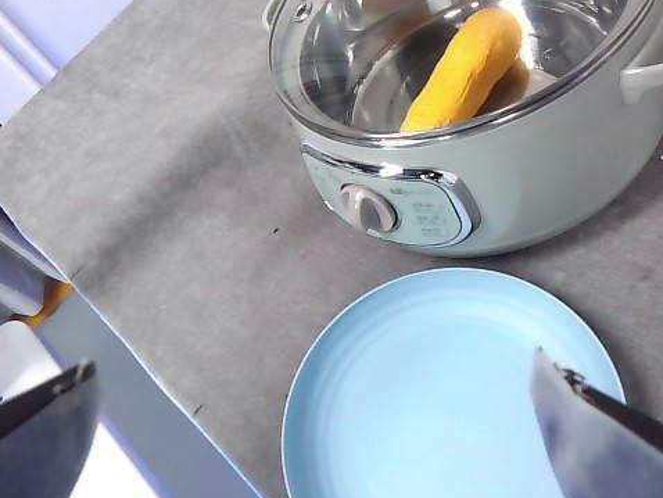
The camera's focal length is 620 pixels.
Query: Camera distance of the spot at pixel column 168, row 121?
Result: 67.2 centimeters or so.
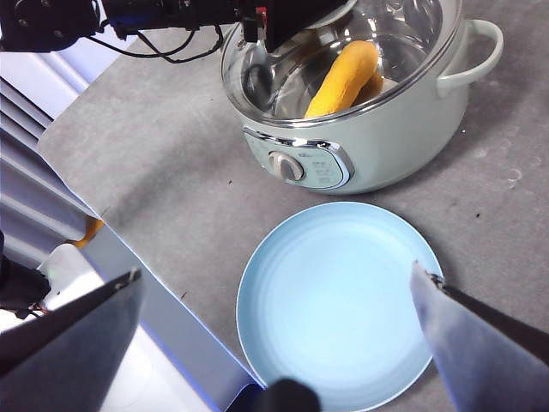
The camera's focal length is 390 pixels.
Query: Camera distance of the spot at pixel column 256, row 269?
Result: 41.9 centimeters or so.
